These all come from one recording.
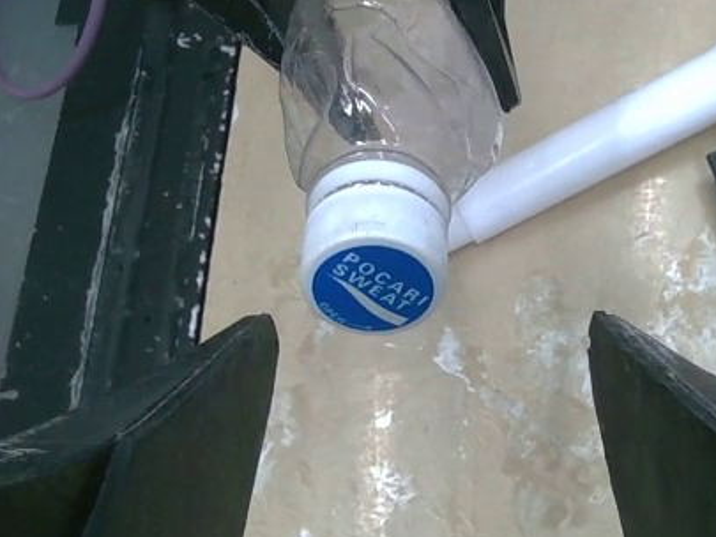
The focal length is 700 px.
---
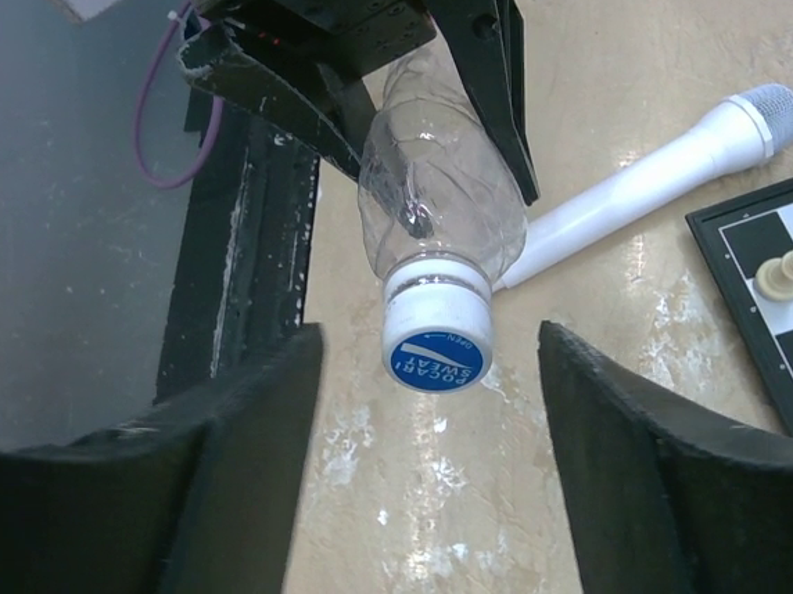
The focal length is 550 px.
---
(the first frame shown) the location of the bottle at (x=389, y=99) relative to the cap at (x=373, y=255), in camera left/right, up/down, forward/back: 0.1 cm to the right, 3.5 cm up and 2.4 cm forward
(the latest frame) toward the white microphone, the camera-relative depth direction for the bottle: farther
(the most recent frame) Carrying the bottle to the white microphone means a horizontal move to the right in the frame.
